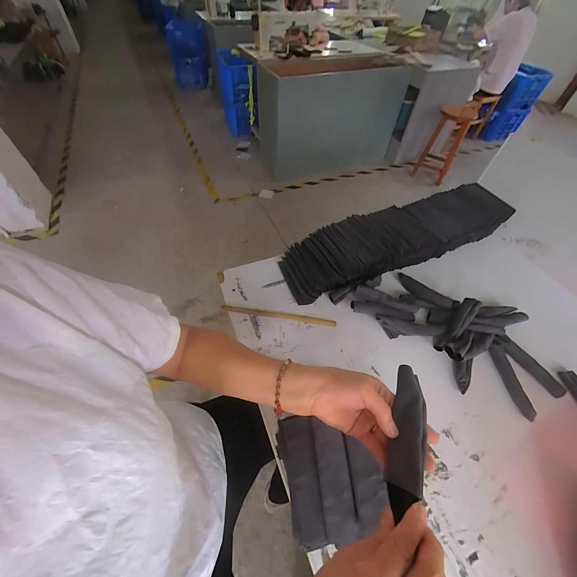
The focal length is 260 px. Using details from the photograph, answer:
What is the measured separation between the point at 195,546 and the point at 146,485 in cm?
13.2

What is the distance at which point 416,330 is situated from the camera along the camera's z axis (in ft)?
1.90

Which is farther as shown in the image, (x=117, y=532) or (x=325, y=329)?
(x=325, y=329)

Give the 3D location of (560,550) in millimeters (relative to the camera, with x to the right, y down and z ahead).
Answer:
(402, 387, 379)

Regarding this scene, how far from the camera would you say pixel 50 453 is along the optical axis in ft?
0.56

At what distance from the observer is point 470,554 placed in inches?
14.81

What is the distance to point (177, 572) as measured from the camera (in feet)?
0.83

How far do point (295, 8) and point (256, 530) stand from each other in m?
3.08

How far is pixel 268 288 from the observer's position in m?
0.66

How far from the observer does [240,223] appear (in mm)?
2076

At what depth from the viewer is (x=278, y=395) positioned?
12.78 inches

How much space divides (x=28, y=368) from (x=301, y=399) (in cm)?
25.4

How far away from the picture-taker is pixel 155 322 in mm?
322

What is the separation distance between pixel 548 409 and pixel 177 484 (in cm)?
66.0

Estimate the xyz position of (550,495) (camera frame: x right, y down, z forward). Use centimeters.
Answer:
(42.5, 33.5, 41.6)

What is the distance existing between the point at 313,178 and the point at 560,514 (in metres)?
2.51

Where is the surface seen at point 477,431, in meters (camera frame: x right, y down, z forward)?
(0.349, 0.264, 0.473)

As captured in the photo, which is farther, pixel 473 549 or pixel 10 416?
pixel 473 549

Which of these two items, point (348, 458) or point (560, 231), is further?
point (560, 231)

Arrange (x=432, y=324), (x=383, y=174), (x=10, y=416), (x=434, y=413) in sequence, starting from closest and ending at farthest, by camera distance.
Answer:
(x=10, y=416)
(x=434, y=413)
(x=432, y=324)
(x=383, y=174)

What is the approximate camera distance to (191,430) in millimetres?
414

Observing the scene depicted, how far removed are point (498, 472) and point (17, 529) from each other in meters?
0.62

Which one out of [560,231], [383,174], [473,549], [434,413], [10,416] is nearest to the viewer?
[10,416]
